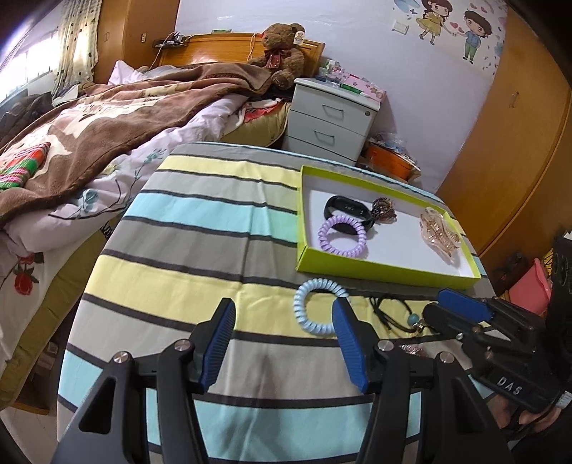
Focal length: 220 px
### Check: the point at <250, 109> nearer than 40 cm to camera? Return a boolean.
False

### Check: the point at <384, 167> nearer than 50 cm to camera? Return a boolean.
False

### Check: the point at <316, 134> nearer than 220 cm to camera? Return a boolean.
True

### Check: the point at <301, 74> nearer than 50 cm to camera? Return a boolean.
False

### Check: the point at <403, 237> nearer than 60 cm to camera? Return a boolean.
True

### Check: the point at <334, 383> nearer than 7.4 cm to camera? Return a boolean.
False

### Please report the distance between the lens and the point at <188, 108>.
The distance from the camera to the point at <188, 108> is 57.8 cm.

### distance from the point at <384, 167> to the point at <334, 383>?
In the real scene, the point at <384, 167> and the point at <334, 383> are separated by 122.5 cm, point to point.

